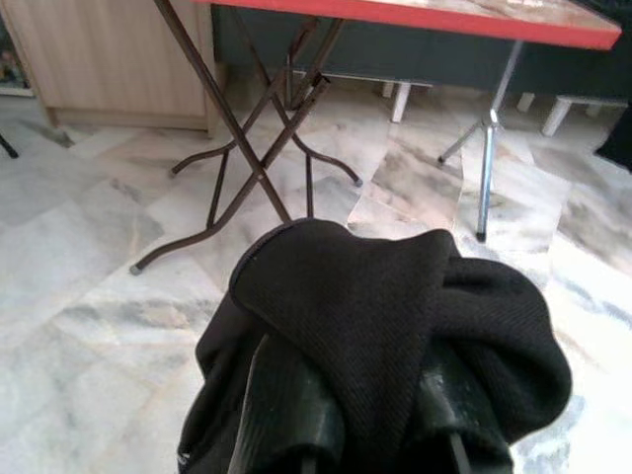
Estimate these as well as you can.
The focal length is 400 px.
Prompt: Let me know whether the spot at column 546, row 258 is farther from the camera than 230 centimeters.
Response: No.

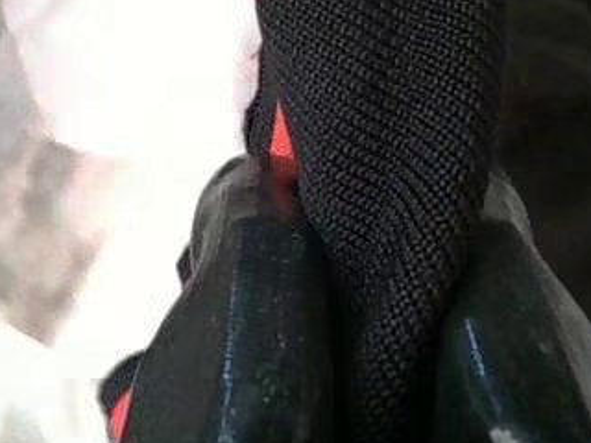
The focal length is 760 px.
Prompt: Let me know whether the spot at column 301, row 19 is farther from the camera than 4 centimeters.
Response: Yes.

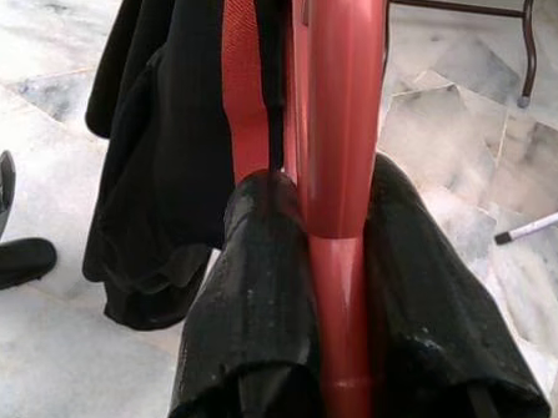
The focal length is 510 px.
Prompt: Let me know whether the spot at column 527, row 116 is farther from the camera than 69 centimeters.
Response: Yes.

